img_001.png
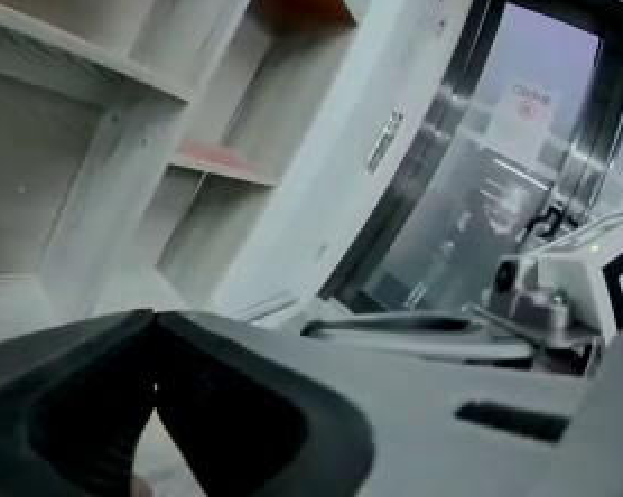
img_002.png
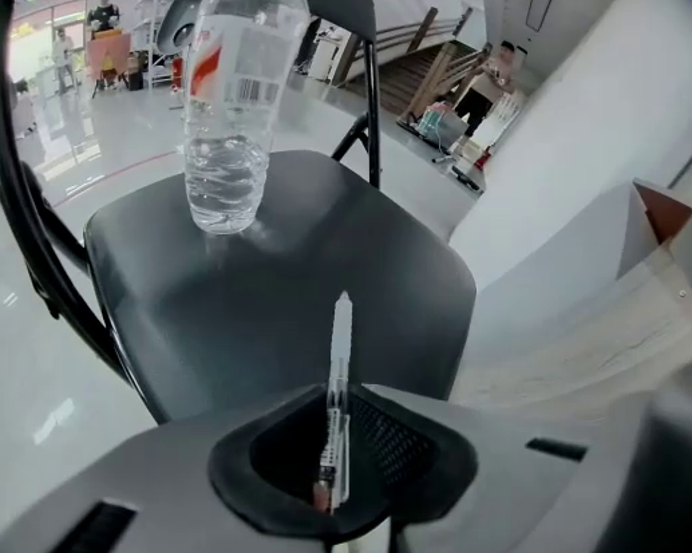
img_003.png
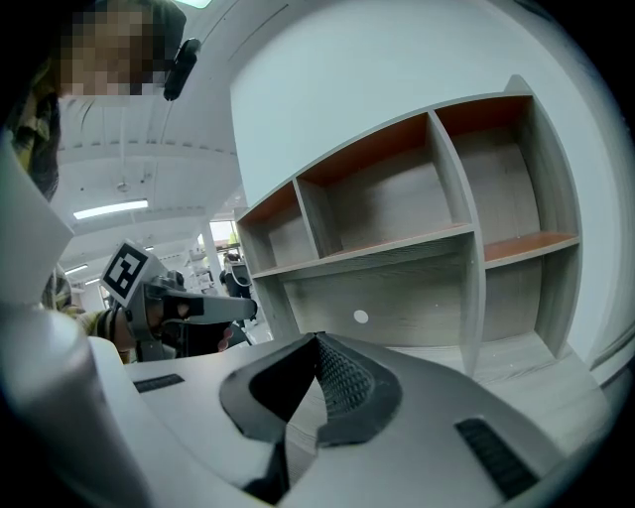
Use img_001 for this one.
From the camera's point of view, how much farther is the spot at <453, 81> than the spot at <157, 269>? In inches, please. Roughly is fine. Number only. 61
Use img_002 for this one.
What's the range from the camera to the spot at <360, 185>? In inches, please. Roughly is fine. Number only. 13
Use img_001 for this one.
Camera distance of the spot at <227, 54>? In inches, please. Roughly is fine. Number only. 18
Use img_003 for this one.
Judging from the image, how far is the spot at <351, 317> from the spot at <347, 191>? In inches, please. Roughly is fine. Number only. 16
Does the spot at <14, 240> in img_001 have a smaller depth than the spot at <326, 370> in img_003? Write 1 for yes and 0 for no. 0
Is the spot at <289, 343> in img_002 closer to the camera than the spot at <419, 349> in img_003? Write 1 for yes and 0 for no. 1
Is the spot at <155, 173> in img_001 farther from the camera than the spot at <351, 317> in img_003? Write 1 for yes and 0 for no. 0
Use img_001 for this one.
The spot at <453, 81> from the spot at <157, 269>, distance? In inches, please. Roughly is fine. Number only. 90
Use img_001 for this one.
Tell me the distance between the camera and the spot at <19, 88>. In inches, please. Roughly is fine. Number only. 9
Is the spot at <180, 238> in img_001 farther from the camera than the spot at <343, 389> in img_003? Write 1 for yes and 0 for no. 1
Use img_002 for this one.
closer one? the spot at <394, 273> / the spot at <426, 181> spot at <394, 273>
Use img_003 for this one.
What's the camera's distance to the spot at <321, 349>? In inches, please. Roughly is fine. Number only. 4
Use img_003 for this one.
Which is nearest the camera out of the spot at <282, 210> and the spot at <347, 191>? spot at <347, 191>
